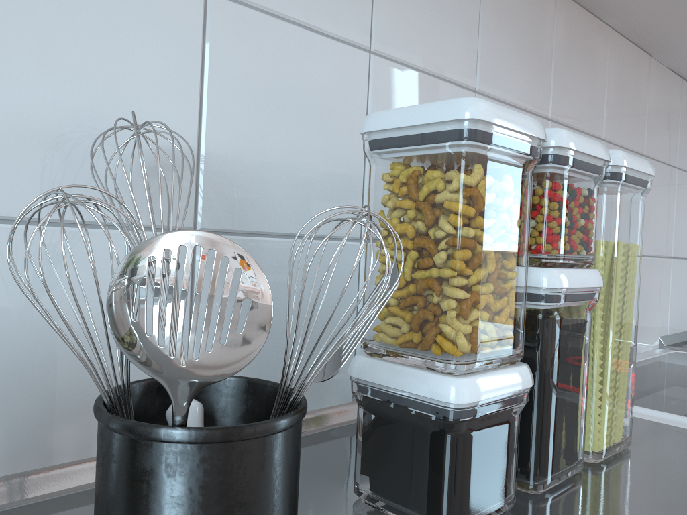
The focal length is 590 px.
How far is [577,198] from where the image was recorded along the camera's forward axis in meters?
0.44

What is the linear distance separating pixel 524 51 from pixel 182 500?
736 mm

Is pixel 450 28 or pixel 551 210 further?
pixel 450 28

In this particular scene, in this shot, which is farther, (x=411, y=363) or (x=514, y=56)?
(x=514, y=56)

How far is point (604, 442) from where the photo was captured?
1.62ft

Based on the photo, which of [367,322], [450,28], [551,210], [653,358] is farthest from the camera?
[653,358]

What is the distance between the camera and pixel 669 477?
472 mm

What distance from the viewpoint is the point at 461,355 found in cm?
35

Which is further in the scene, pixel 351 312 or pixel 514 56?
pixel 514 56

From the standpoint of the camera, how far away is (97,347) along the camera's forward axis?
41 centimetres

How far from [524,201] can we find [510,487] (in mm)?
187

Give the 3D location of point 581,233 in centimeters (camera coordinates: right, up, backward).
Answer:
(19, 1, -45)

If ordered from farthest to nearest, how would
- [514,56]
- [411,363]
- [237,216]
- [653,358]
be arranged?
[653,358], [514,56], [237,216], [411,363]

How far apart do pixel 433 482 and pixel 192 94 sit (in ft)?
1.05

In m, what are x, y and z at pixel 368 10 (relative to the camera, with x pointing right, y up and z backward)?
(0.04, 0.23, -0.58)

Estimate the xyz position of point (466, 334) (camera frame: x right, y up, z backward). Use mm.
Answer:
(83, -49, -348)

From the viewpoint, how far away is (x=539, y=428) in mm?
420

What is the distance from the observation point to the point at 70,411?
40cm

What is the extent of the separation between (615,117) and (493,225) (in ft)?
2.54

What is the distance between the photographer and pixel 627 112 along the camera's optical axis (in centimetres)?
103

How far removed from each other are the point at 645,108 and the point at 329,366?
1.05m

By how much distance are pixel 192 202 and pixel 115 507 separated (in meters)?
0.26

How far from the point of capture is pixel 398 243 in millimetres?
378
